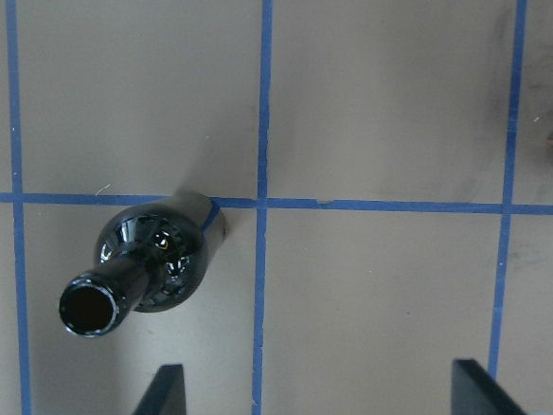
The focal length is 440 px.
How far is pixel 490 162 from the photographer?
16.91 inches

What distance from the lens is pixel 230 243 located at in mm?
441

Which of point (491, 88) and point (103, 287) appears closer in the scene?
point (103, 287)

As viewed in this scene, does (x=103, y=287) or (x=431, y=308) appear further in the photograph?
(x=431, y=308)

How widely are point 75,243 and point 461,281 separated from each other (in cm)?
39.3

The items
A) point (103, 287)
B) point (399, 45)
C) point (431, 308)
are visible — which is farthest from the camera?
point (431, 308)

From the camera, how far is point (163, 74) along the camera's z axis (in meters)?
0.424

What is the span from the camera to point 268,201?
0.436m

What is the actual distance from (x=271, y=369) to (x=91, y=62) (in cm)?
35.5

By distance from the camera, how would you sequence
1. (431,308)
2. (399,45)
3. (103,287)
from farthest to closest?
(431,308) > (399,45) > (103,287)

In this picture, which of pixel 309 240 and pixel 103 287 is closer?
pixel 103 287

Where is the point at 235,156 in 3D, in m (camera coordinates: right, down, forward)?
(-0.040, -0.050, 0.432)

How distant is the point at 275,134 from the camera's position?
0.429m

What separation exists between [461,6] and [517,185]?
0.183m

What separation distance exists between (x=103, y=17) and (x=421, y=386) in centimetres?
48.7

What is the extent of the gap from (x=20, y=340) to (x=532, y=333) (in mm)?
530

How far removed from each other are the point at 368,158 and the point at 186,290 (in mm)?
235

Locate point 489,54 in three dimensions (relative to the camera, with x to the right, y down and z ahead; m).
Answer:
(0.206, -0.148, 0.418)

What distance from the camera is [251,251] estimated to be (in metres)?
0.441

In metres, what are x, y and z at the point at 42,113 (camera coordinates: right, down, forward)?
(-0.228, -0.092, 0.429)

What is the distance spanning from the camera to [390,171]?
0.431m

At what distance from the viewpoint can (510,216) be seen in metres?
0.435

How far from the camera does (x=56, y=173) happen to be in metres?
0.435
